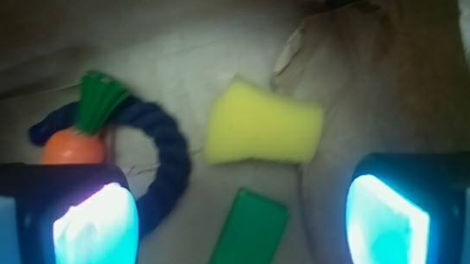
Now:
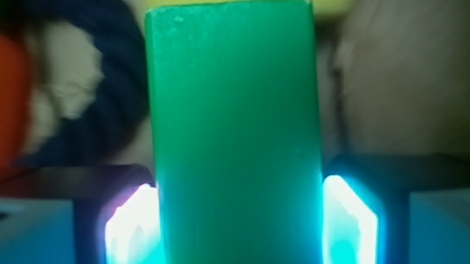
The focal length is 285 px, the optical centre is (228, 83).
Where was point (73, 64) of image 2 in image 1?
[134, 153]
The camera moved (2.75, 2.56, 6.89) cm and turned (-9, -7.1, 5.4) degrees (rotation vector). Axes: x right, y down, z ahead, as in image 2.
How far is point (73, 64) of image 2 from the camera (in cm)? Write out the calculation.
Match in image 1: (134, 153)
Lens distortion: small
With the camera's turn undone = (134, 153) rotated by (9, 7.1, -5.4) degrees = (178, 112)
Disparity in x = 178 - 73 = 105 px
Pixels from centre = 178 - 228 = -50 px
Depth = (focal length * move right - pixels from centre * move ahead) / disparity = (285 * 2.75 - (-50) * 6.89) / 105 = (783.75 - (-344.5)) / 105 = 1128.25 / 105 = 10.7 cm
